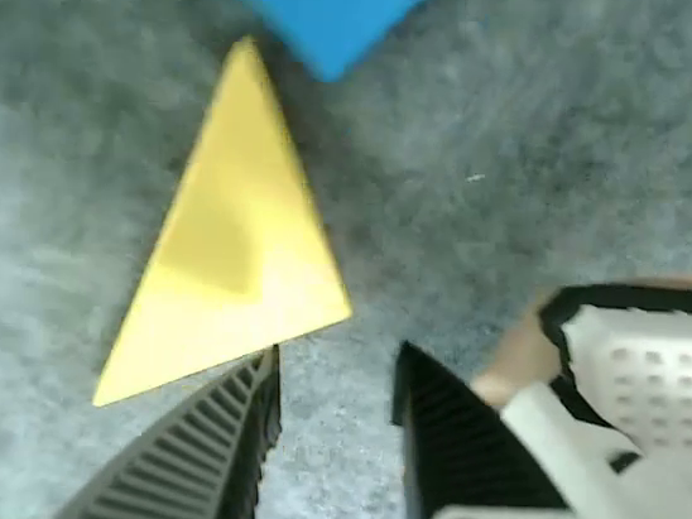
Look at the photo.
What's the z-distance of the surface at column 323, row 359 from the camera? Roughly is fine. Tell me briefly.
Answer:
Depth: 0.16 m.
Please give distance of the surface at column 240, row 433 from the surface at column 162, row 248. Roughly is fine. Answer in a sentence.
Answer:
I get 0.05 m.
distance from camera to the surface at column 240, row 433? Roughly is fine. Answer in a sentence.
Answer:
The camera is 0.10 m from the surface at column 240, row 433.
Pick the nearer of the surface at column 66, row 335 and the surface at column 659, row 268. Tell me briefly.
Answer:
The surface at column 66, row 335.
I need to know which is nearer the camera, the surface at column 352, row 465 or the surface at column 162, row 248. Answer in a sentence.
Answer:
It looks like the surface at column 162, row 248 is nearer.
